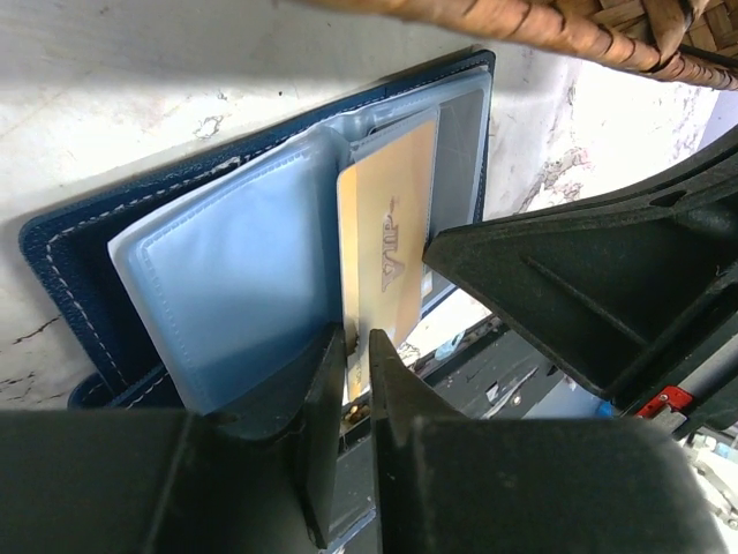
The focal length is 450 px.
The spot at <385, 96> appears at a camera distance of 13.7 centimetres.
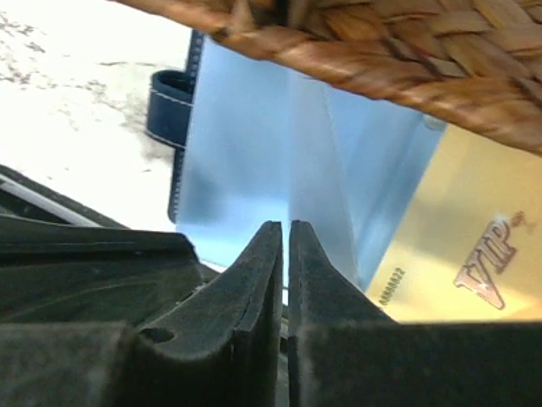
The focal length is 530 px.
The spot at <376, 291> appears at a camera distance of 17.2 centimetres.
